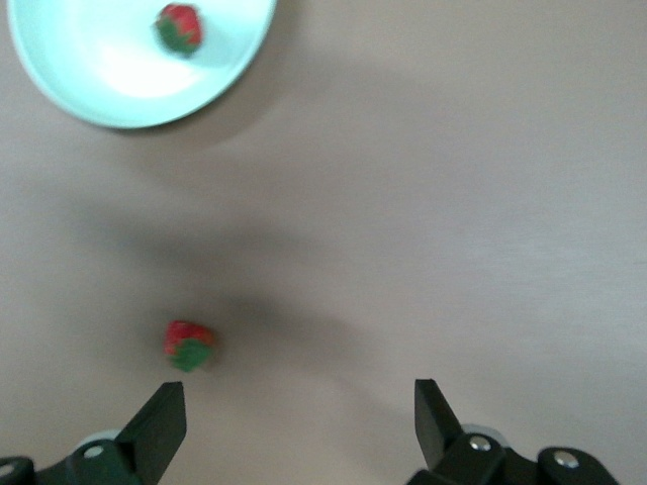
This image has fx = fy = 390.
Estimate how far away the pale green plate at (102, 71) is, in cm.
28.1
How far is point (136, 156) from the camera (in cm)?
29.2
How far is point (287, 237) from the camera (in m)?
0.28
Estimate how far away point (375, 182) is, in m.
0.27
